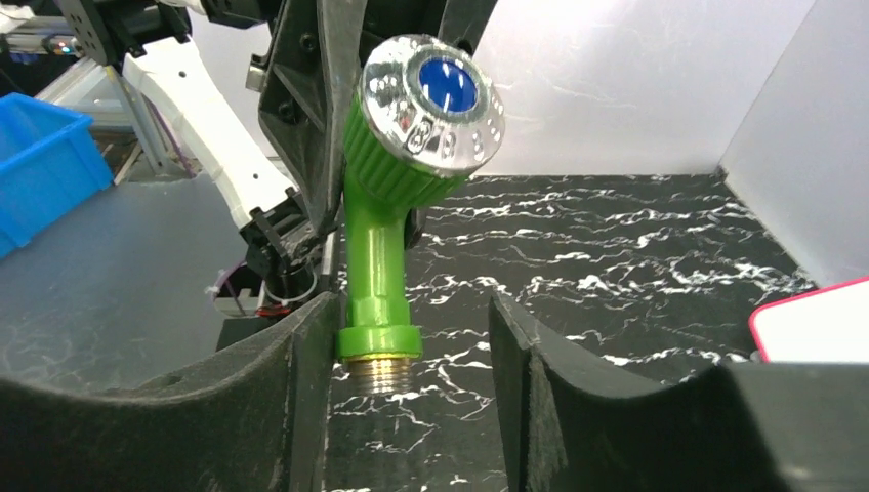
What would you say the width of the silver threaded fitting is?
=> 0.4 inches
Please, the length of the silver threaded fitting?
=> 0.7 inches
